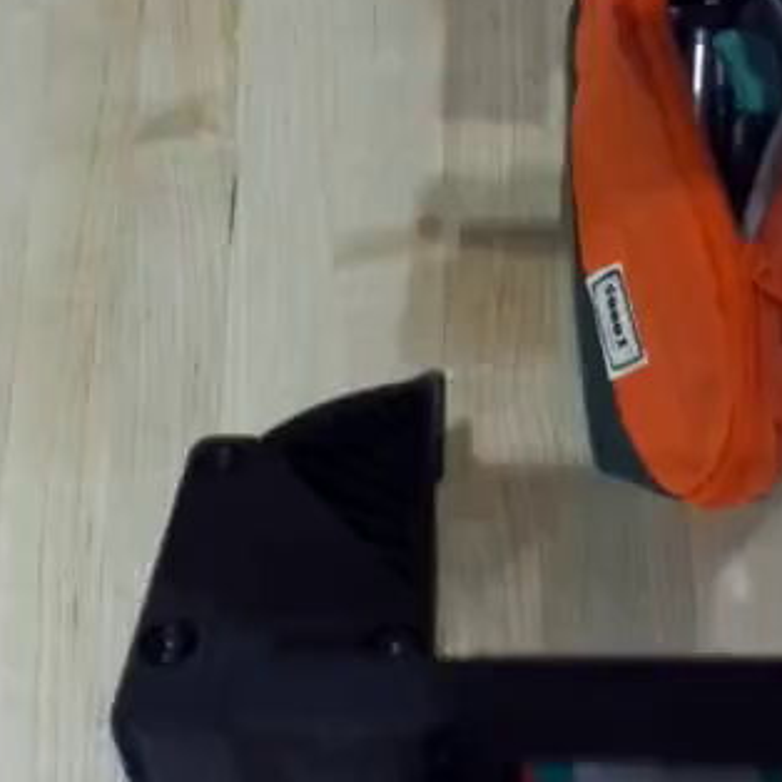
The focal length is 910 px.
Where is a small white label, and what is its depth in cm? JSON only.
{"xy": [606, 285], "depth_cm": 31.6}
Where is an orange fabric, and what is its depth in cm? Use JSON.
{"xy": [743, 305], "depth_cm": 25.6}
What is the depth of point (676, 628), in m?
0.328
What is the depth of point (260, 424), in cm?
36.5
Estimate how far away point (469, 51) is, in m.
0.391
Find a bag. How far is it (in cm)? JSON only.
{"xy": [666, 185], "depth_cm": 27.5}
